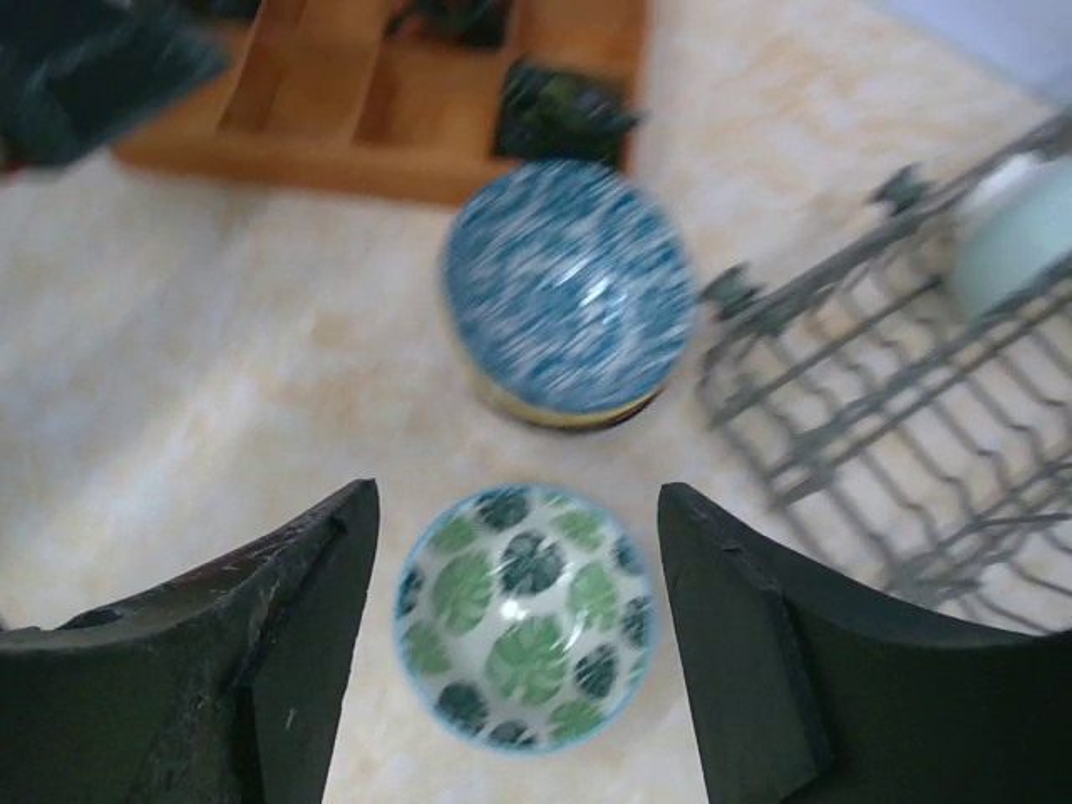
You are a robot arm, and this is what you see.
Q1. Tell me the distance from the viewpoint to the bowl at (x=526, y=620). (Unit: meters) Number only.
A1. 0.348

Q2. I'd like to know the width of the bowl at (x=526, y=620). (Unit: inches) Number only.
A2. 4.7

